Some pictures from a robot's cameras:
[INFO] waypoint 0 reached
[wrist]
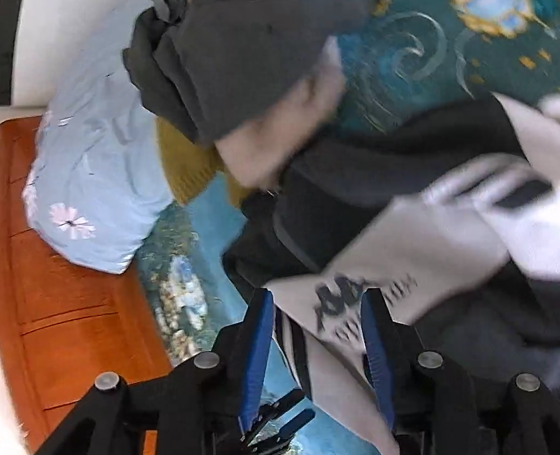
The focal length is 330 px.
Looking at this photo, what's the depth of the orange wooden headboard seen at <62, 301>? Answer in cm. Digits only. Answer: 93.1
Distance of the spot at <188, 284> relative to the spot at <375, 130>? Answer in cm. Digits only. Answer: 61.6
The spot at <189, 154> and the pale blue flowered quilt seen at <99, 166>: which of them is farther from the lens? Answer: pale blue flowered quilt seen at <99, 166>
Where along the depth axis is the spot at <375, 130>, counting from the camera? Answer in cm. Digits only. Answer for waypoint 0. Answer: 35.4
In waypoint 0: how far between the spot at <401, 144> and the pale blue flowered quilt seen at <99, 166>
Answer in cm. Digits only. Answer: 76.7
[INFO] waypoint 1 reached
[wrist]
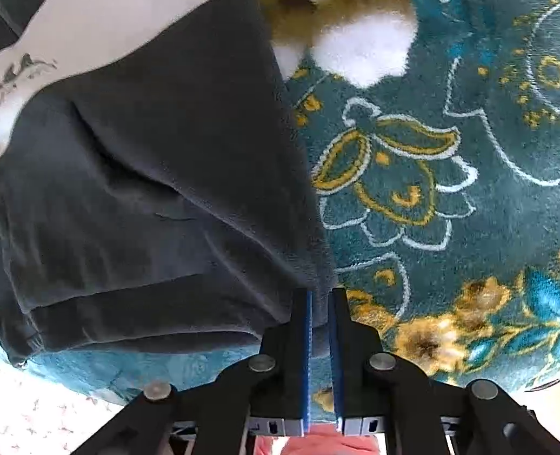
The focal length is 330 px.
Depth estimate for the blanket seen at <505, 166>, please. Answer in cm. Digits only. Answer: 12.9
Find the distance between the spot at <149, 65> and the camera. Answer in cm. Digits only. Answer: 16.1
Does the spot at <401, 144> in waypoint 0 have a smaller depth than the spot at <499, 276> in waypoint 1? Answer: No.
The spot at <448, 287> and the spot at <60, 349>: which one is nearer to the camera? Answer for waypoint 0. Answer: spot at <448, 287>
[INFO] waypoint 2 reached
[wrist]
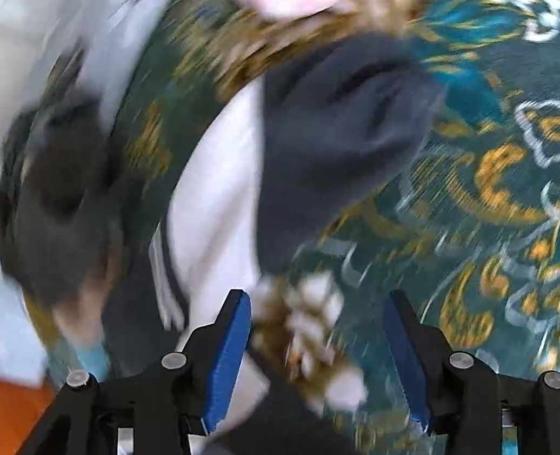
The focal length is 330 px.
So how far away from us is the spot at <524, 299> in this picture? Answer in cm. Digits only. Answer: 18.4
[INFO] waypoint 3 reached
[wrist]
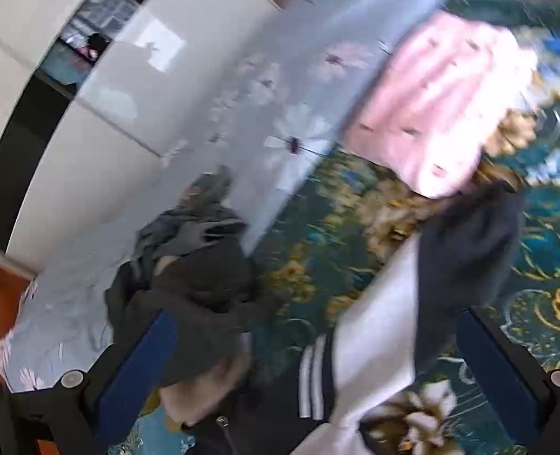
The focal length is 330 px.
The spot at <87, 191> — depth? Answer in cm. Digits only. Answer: 156.0
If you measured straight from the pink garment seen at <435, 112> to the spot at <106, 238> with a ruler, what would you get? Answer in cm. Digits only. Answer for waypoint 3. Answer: 108.5
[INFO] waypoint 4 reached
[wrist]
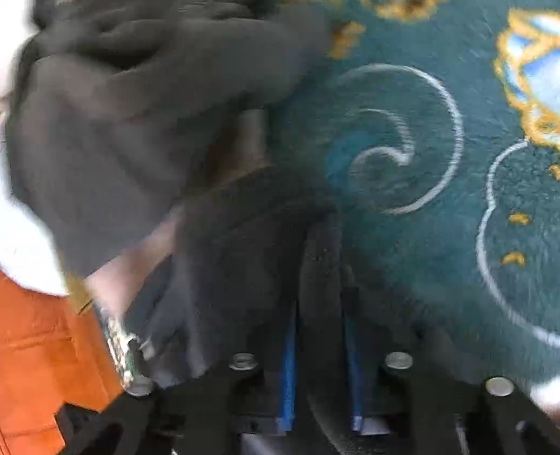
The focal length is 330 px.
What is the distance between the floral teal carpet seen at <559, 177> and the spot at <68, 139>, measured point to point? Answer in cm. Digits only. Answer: 25.0
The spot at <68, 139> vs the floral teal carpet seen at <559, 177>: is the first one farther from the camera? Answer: Yes.
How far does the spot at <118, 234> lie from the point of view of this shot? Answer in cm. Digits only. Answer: 19.0
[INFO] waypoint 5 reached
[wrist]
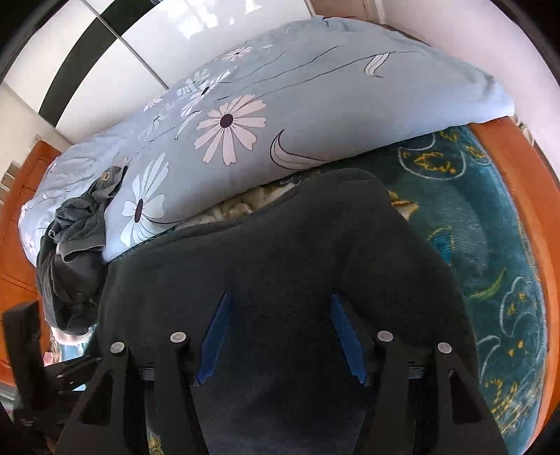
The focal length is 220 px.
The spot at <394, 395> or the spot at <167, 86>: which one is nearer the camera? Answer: spot at <394, 395>
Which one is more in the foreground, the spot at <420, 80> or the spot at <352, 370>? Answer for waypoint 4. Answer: spot at <352, 370>
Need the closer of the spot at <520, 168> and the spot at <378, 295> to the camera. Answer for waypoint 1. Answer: spot at <520, 168>
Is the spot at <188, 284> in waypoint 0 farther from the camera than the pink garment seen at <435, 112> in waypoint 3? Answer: Yes.
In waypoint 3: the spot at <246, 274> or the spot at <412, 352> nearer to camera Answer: spot at <412, 352>
